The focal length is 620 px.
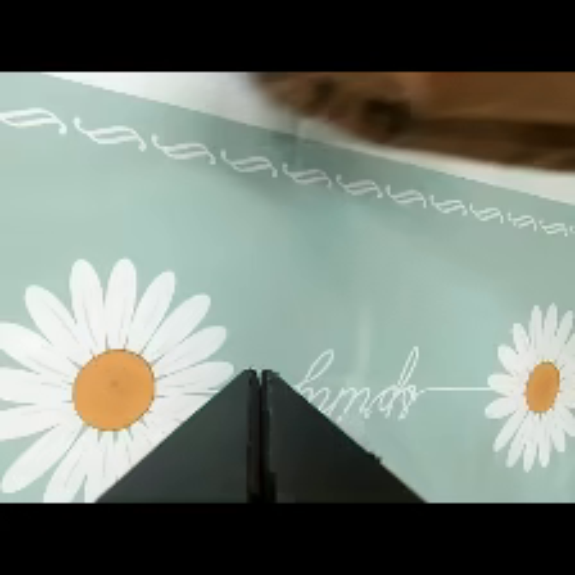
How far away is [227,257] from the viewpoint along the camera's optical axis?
0.30m

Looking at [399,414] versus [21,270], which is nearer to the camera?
[21,270]

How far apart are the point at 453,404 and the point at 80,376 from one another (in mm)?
241

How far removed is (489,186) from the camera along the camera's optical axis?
393mm

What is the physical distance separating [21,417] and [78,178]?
10.4 centimetres

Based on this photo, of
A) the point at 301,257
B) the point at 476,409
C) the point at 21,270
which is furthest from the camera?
the point at 476,409

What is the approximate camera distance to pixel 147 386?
0.29 meters

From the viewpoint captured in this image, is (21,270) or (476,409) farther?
(476,409)

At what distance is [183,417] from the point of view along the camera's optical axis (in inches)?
11.73

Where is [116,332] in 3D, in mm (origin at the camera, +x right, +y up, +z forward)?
(-68, -16, 277)

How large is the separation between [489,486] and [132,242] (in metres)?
0.30

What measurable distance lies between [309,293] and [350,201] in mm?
56

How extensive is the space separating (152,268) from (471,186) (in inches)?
8.42

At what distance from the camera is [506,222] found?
0.41 meters

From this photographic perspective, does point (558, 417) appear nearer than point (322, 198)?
No

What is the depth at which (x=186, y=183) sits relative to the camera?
0.944ft

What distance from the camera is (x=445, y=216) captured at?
376 mm

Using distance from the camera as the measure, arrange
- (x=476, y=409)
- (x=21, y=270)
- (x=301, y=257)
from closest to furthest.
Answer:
(x=21, y=270), (x=301, y=257), (x=476, y=409)

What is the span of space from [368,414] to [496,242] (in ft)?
0.47

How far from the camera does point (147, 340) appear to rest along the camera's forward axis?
0.934ft

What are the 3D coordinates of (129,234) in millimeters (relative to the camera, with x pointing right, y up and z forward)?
(-62, 28, 276)

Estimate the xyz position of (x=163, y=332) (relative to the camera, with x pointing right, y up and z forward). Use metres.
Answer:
(-0.049, -0.016, 0.289)

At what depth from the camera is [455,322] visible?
1.281ft
